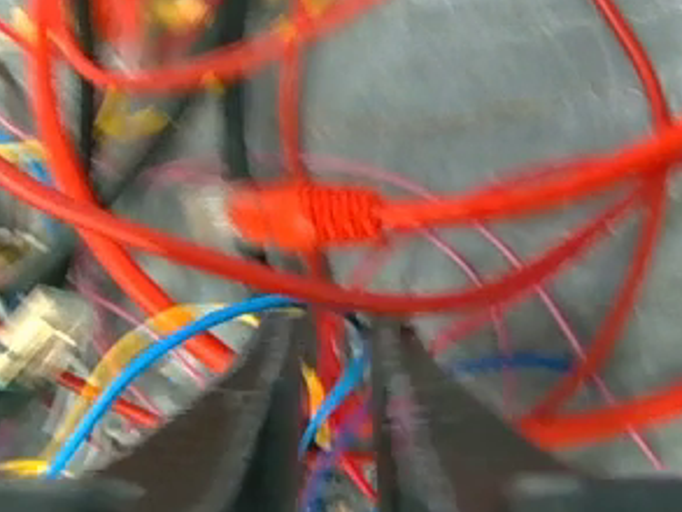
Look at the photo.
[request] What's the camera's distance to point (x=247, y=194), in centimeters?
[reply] 19.2 cm
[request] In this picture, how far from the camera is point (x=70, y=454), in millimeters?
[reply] 194 mm
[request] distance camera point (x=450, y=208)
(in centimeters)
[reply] 17.8 cm
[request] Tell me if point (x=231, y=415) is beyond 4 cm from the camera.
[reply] yes
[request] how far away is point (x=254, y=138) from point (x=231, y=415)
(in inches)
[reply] 4.9 in
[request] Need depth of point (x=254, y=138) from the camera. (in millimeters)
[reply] 213 mm
